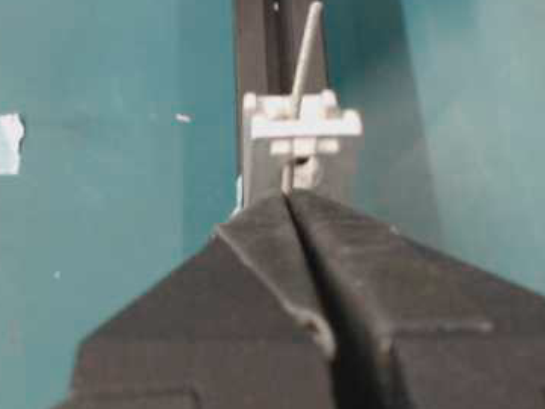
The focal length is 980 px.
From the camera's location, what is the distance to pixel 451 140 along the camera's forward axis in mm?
249

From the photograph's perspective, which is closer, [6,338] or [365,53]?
[6,338]

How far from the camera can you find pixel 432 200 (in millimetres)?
239

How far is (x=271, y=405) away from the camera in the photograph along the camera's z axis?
0.253 ft

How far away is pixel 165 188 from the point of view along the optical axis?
0.239 metres

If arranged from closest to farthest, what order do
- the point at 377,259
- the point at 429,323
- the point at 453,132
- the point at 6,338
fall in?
1. the point at 429,323
2. the point at 377,259
3. the point at 6,338
4. the point at 453,132

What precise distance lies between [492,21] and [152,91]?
94 mm

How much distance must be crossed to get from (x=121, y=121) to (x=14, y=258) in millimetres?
46

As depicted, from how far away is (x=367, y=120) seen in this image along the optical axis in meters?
0.252

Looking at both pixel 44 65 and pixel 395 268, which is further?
pixel 44 65

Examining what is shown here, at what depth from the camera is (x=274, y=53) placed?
21.7 cm

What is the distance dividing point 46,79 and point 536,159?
4.98 inches

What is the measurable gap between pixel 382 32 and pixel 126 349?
0.198 metres

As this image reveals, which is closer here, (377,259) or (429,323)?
(429,323)

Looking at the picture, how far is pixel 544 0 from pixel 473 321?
0.205 meters

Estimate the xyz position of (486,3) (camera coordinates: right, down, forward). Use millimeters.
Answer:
(59, -55, 274)

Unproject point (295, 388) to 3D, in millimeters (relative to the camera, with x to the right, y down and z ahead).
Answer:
(2, 15, 79)

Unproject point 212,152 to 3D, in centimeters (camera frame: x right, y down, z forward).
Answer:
(-1.5, -1.3, 24.5)

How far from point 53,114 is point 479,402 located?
0.622ft

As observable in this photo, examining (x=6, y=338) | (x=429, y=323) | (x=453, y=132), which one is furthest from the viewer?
(x=453, y=132)

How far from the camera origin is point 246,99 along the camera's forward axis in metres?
0.199

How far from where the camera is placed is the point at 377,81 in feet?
0.849

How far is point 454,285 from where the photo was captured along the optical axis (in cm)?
10.0
